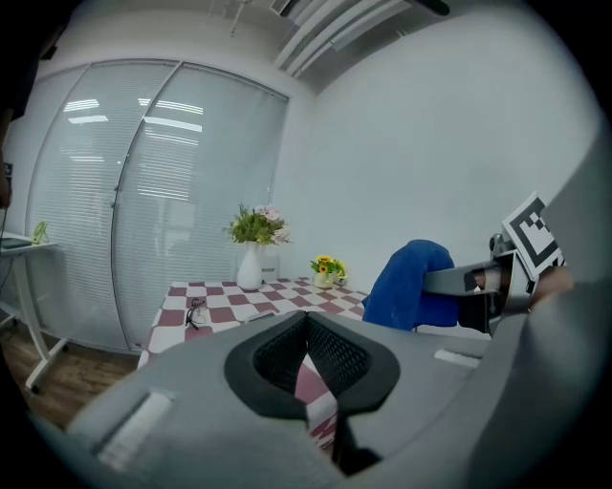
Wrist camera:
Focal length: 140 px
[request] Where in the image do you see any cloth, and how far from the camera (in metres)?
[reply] 412,287, 0.141 meters
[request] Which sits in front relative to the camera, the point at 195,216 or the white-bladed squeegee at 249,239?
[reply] not in this picture
